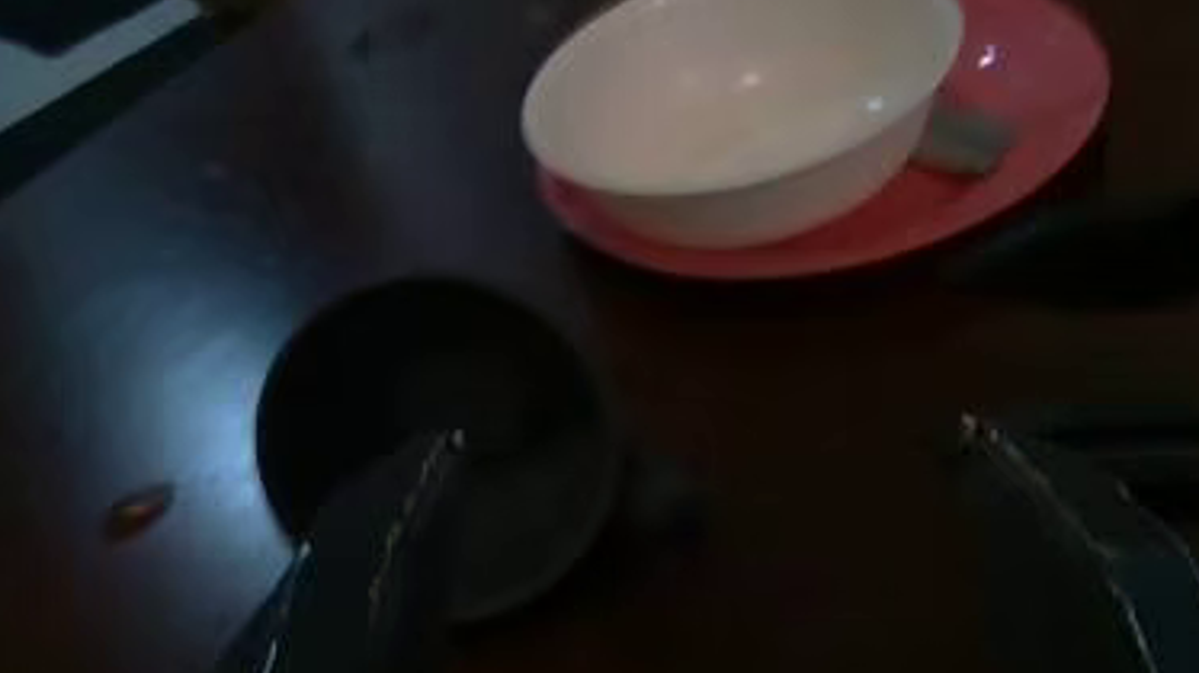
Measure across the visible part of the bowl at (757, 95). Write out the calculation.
Actual size ≈ 14.8 cm
Endpoints: (547, 166), (964, 27)
Size in pixels = √((964 - 547)² + (166 - 27)²) = 440 px
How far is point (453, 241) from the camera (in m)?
0.508
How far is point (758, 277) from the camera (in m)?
0.417
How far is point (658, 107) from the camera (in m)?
0.496
